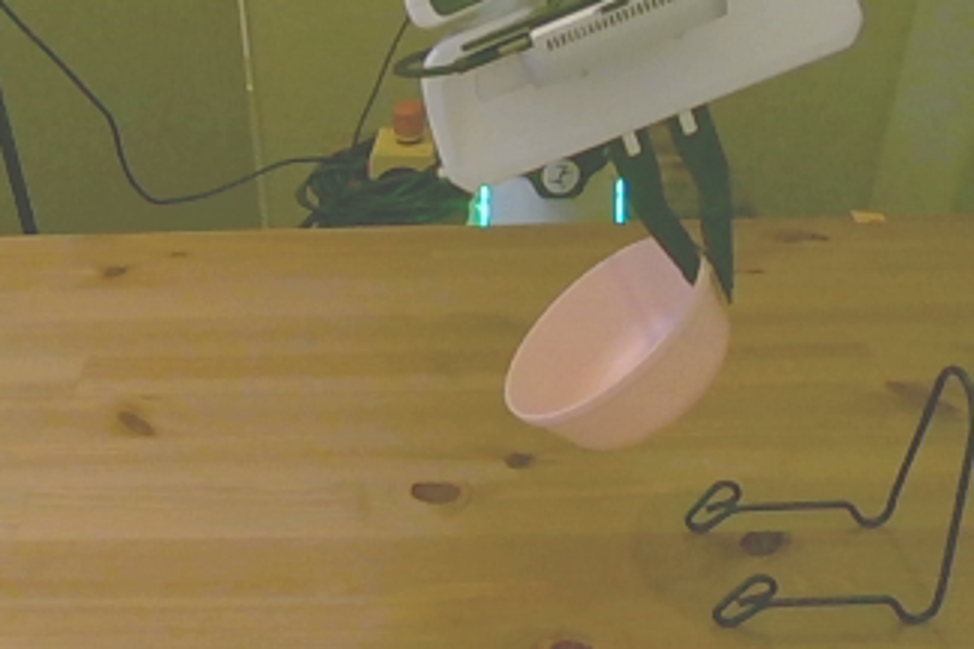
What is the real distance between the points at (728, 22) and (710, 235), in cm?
10.0
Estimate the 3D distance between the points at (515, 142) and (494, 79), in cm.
3.1
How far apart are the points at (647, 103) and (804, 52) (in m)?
0.071
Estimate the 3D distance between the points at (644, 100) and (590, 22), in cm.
4.3
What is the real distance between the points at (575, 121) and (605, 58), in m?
0.031
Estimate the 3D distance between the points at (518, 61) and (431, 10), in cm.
4.9
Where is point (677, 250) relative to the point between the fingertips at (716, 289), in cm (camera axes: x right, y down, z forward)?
-2.3, -1.9, -1.5
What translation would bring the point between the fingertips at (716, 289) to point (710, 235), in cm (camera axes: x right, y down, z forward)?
-0.8, -2.5, -2.0
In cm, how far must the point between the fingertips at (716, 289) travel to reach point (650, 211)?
5.6
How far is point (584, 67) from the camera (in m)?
0.544
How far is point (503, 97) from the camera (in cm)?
55.4
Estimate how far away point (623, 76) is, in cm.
54.3
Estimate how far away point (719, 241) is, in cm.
56.9
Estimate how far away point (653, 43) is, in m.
0.537
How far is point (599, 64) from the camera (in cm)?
54.3
